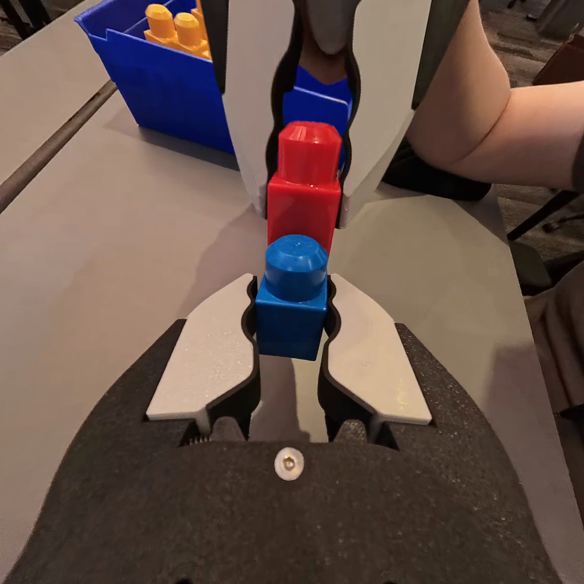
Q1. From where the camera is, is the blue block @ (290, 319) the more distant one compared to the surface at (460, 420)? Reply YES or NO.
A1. YES.

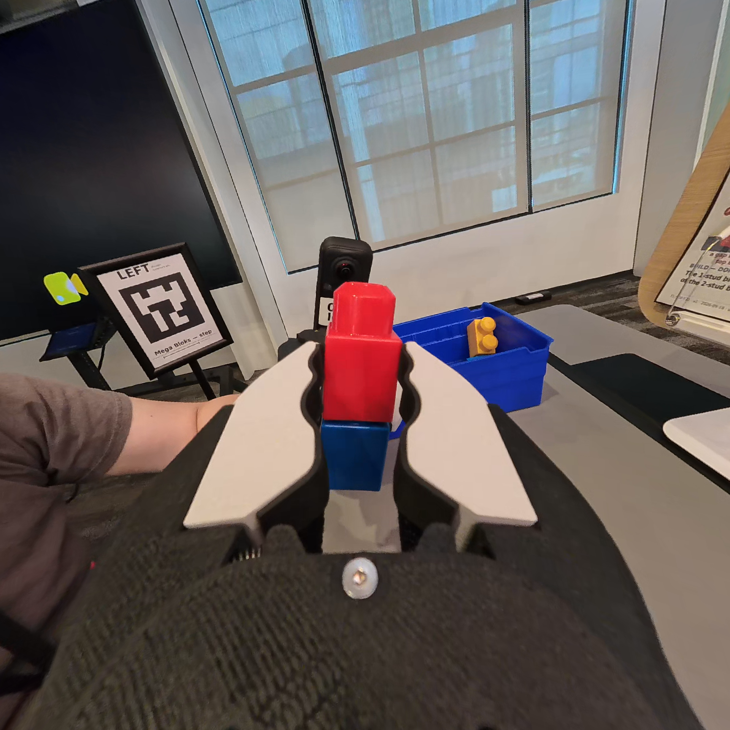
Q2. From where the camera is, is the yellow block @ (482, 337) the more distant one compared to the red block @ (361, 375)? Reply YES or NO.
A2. YES.

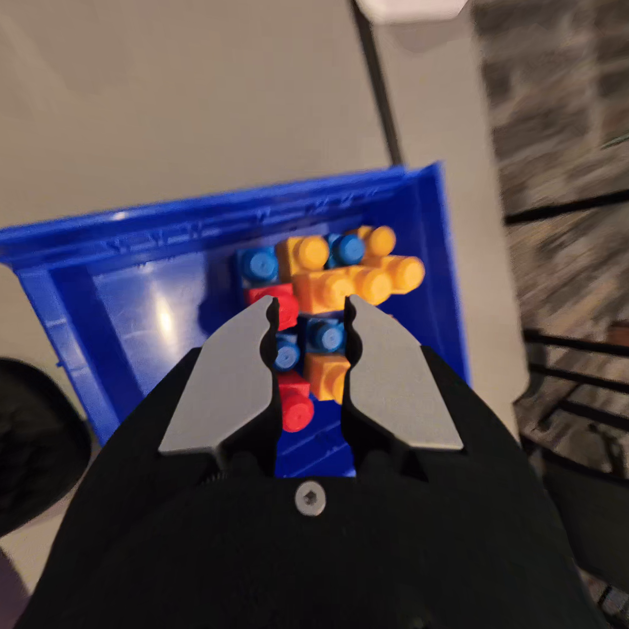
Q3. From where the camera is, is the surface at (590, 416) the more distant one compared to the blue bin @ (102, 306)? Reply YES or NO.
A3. YES.

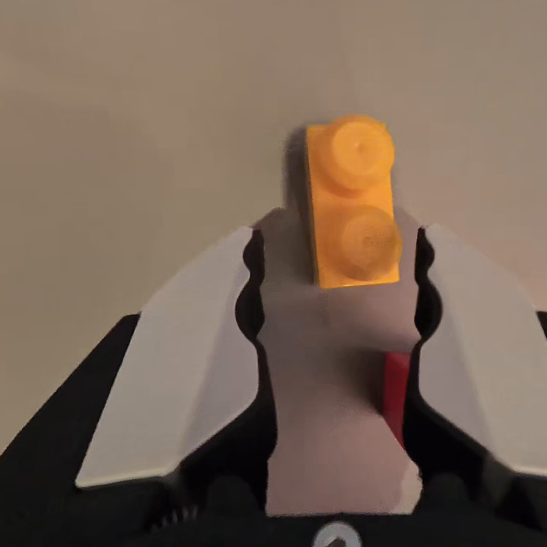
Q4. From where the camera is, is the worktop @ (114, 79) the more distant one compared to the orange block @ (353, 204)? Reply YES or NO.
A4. YES.

